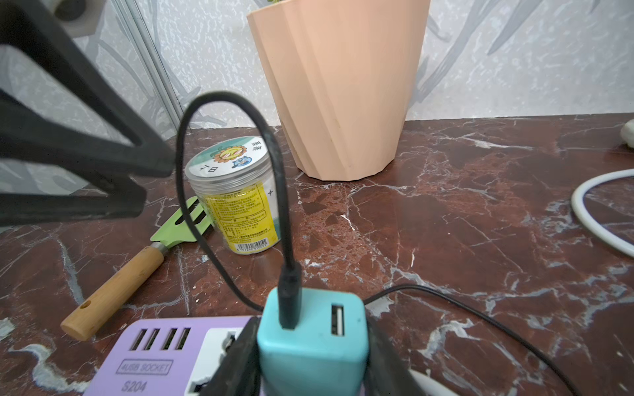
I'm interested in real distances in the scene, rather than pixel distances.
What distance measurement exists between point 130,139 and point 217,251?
161 mm

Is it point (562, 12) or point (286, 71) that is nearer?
point (286, 71)

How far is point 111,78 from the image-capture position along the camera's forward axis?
0.51m

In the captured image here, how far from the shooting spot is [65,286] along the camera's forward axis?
232 mm

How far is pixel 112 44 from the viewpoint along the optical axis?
19.73 inches

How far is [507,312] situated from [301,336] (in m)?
0.16

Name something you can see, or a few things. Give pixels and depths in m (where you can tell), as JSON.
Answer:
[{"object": "black cable", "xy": [274, 164]}, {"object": "charger", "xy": [308, 329], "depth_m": 0.079}]

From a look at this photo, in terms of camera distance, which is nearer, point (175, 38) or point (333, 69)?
point (333, 69)

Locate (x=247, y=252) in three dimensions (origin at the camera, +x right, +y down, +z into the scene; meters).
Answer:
(-0.062, 0.049, 0.223)

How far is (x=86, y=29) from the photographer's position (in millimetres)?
132

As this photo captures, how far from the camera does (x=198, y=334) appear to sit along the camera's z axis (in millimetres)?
140

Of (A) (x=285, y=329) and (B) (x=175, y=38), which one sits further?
(B) (x=175, y=38)

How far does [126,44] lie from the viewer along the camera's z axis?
527 millimetres

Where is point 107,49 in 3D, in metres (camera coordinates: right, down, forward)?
(-0.448, -0.313, 0.494)

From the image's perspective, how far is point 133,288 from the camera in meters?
0.20

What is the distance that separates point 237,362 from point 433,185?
0.27 meters

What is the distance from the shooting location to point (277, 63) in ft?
0.74

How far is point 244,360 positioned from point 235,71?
588mm
